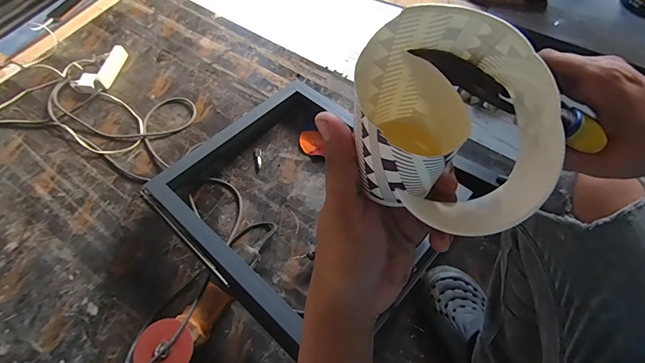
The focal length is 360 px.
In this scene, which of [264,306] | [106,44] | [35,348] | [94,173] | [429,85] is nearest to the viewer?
[429,85]

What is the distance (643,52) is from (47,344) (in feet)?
5.63

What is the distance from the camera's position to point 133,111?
103.8cm

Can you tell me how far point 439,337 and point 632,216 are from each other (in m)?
0.44

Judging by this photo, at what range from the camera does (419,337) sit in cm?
71.9

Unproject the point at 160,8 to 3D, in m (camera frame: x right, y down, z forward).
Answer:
(-0.560, -0.599, 1.246)

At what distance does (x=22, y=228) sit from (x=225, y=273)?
1.892ft

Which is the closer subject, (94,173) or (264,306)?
(264,306)

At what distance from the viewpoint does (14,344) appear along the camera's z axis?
2.464ft

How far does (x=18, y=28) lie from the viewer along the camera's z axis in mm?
1219

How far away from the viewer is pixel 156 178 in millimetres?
800

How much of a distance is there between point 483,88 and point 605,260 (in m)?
0.29

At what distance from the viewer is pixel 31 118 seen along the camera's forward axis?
3.401 feet

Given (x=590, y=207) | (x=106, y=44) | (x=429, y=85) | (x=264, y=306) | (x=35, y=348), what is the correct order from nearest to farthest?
(x=429, y=85), (x=590, y=207), (x=264, y=306), (x=35, y=348), (x=106, y=44)

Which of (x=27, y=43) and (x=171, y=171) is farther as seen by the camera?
(x=27, y=43)

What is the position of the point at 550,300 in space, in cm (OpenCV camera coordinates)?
(26.4, 13.8, 41.9)

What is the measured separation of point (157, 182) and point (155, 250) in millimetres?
165

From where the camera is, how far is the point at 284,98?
95.9 centimetres

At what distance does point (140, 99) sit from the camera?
1.06 metres

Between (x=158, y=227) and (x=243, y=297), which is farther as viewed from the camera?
(x=158, y=227)

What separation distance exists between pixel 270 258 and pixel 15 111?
2.946 ft

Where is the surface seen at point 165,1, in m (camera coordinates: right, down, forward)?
(-0.550, -0.630, 1.263)

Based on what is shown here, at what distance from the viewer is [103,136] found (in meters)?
1.00
